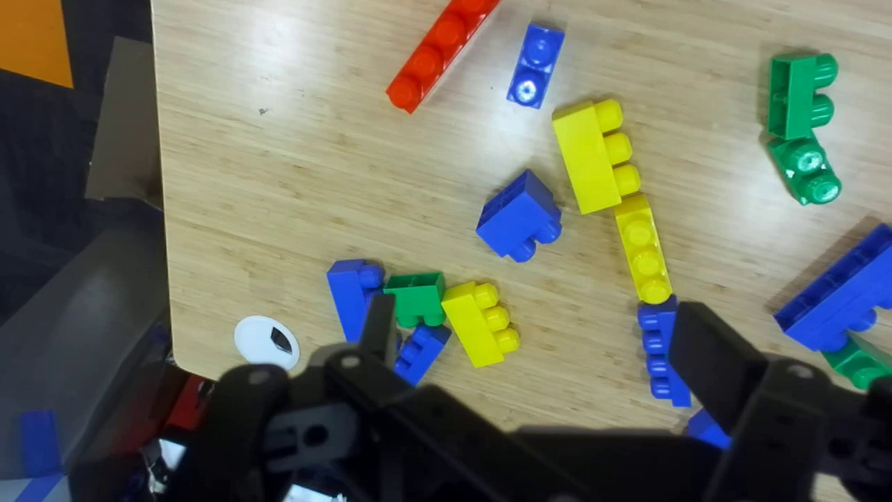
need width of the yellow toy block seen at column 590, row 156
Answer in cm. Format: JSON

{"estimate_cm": 5.9}

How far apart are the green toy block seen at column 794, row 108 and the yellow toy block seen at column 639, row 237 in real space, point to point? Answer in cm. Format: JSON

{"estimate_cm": 15.5}

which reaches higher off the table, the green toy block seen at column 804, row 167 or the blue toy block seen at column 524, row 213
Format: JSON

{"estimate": "blue toy block"}

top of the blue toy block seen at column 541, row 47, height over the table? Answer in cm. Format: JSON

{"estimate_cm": 6.0}

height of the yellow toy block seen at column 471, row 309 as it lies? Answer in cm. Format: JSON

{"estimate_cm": 3.0}

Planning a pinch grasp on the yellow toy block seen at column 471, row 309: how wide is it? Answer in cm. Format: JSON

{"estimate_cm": 6.4}

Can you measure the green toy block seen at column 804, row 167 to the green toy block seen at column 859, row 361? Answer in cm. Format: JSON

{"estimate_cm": 20.8}

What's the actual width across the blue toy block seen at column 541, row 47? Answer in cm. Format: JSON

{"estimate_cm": 3.0}

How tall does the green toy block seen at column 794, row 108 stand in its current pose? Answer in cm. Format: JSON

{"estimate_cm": 3.2}

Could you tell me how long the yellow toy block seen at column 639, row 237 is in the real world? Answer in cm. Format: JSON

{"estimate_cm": 10.5}

